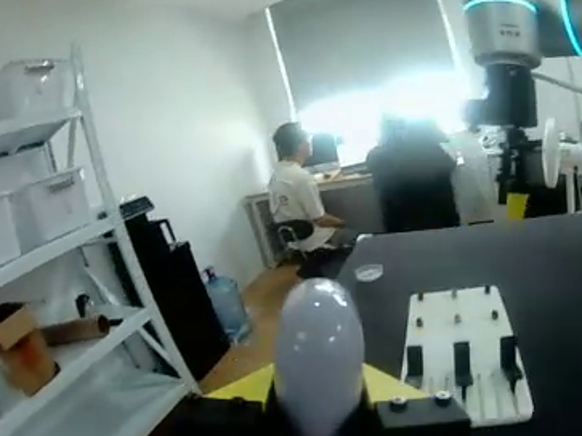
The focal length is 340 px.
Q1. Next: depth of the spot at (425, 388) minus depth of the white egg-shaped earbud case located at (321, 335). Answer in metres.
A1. 0.26 m

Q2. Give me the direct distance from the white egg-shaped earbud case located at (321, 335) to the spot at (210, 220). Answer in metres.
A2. 2.42 m

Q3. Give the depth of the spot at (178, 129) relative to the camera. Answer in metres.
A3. 2.24 m

